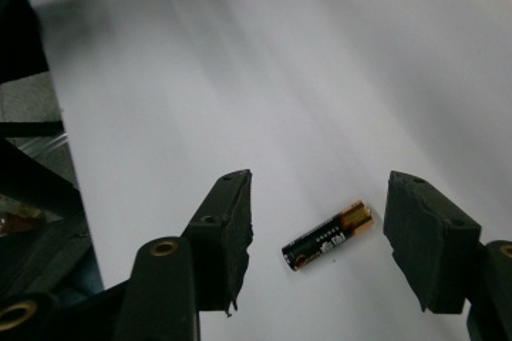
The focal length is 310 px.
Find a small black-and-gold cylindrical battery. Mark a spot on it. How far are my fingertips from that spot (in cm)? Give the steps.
Where the fingertips would meet: pixel (313, 188), depth ≈ 11.2 cm
Small black-and-gold cylindrical battery: pixel (327, 235), depth ≈ 15.2 cm
Ahead = object depth − fingertip depth = 15.2 − 11.2 = 4.0 cm
Right of the fingertips ≈ 1.0 cm
Down from the fingertips ≈ 2.5 cm
Distance = √(ahead² + right² + down²) = √(4.0² + 1.0² + 2.5²) = 4.8 cm
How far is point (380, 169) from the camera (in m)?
0.17
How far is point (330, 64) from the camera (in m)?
0.20
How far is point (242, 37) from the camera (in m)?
0.23
